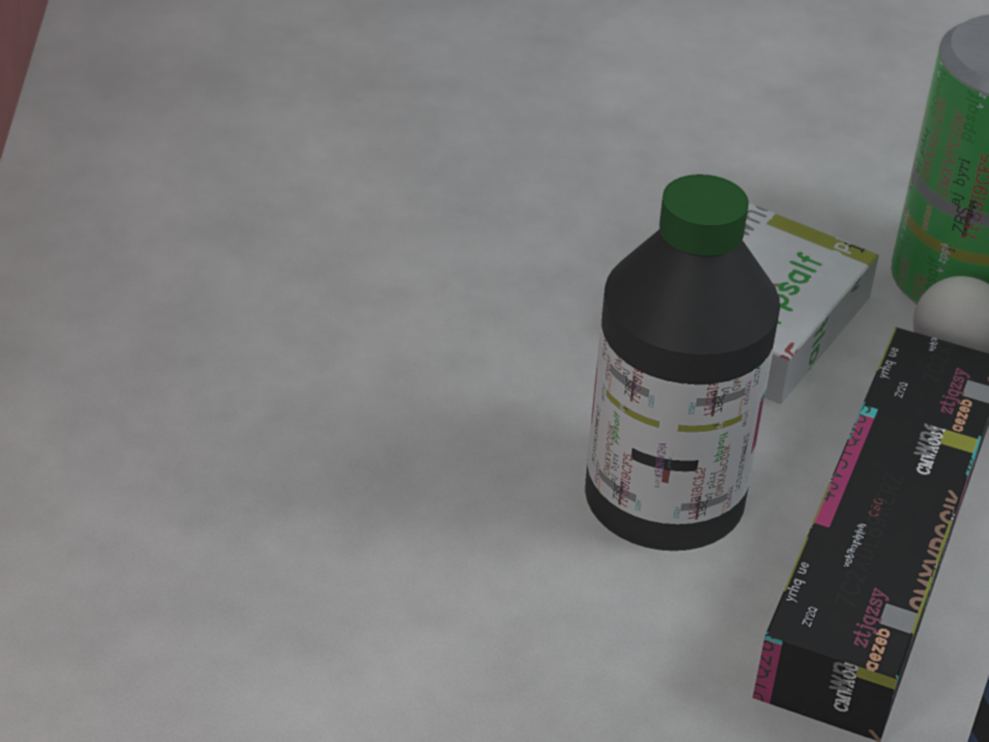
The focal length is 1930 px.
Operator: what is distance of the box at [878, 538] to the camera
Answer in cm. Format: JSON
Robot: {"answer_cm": 69.6}
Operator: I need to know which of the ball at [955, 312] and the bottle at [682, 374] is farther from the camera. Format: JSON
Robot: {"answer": "ball"}
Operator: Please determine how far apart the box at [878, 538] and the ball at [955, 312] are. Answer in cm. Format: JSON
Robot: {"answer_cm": 14.2}
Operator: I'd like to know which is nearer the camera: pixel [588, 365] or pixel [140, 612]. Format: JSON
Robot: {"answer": "pixel [140, 612]"}
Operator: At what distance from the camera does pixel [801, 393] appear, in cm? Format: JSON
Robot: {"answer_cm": 80.8}
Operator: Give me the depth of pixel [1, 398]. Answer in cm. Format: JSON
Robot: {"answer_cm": 78.6}
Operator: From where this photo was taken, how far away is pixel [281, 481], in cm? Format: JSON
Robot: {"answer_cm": 75.6}
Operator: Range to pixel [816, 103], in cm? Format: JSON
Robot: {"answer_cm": 97.6}
